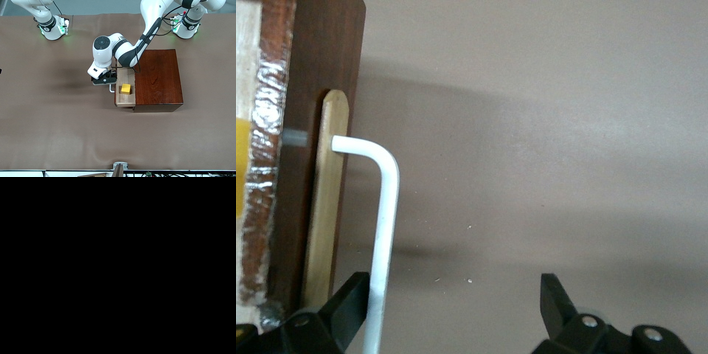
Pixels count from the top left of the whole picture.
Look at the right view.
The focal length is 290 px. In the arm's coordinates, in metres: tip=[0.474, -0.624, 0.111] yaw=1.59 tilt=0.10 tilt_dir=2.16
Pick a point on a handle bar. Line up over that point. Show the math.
Handle bar: at (388, 243)
Where the gripper would land: (453, 239)
Offset right in the image ~ -0.031 m
Offset up in the image ~ 0.034 m
Image right, in the arm's axes = (cos(yaw), sin(yaw)) = (cos(1.59), sin(1.59)) = (-0.019, 1.000)
Image up, in the arm's axes = (-sin(yaw), cos(yaw)) = (-1.000, -0.019)
Move = offset right * image right + offset up * image up = -0.031 * (-0.019, 1.000) + 0.034 * (-1.000, -0.019) = (-0.033, -0.032) m
New position = tip + move = (0.474, -0.624) + (-0.033, -0.032) = (0.441, -0.656) m
Length of the move = sqrt((-0.033)**2 + (-0.032)**2) = 0.046 m
Lined up before moving (within 0.02 m)? 0.046 >= 0.02, so no
